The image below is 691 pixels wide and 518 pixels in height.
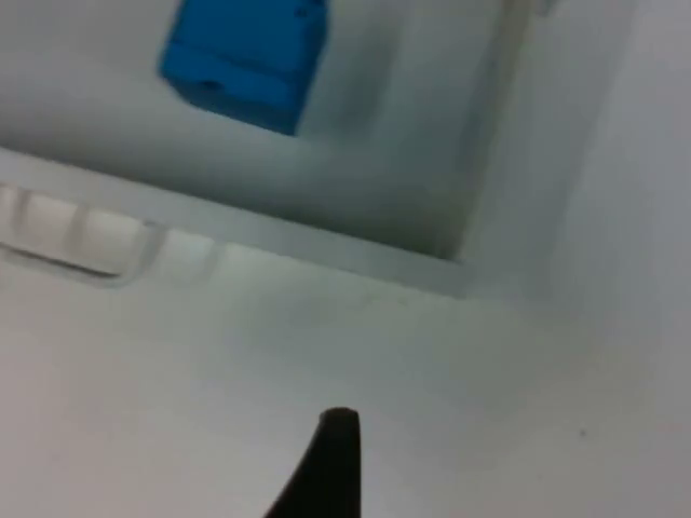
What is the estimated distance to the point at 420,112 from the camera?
314 mm

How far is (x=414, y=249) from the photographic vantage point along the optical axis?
305 millimetres

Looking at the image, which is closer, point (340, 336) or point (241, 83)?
point (241, 83)

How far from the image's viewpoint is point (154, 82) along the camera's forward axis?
0.313 m

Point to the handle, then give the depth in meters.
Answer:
[76, 246], 0.303 meters

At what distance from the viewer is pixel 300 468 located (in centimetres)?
9.3

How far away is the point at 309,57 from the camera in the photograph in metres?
0.260

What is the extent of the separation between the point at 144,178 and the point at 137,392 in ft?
0.322

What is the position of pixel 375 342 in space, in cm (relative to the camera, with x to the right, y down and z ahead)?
(1.4, 3.0, 30.0)

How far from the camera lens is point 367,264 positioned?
11.54 inches

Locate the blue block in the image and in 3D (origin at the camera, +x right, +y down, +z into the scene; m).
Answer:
[246, 54], at (-0.035, -0.081, 0.240)

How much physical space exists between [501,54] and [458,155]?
55mm

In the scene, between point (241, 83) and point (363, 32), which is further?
point (363, 32)

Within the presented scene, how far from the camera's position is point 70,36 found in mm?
316

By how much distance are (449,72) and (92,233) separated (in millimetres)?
184

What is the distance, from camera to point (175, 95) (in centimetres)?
31.3

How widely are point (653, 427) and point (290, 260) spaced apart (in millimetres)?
180

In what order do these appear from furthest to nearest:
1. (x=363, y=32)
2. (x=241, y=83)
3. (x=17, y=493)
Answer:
(x=363, y=32) → (x=17, y=493) → (x=241, y=83)

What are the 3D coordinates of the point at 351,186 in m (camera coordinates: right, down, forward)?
(0.003, -0.043, 0.309)
